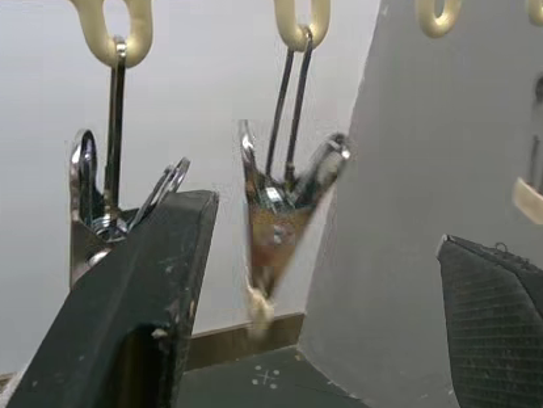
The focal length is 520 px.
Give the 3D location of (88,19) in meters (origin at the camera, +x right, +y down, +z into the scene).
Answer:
(-0.044, -0.044, 0.124)

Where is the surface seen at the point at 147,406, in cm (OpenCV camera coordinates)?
(-1.6, 2.7, 6.9)

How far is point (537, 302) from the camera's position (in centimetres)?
7.4

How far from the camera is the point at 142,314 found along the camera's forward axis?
2.59 inches

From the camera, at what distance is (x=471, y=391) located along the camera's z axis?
8.5 cm

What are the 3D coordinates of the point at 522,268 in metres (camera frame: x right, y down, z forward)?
(0.041, 0.010, 0.082)

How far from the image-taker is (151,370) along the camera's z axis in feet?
0.219

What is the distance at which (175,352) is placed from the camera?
0.219 ft

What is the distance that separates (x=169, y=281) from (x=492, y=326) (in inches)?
2.02

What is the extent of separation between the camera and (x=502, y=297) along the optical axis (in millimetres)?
80

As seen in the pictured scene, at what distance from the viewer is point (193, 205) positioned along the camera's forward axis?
0.092 meters

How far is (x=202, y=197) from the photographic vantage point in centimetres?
9.7

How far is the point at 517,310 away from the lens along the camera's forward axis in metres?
0.076
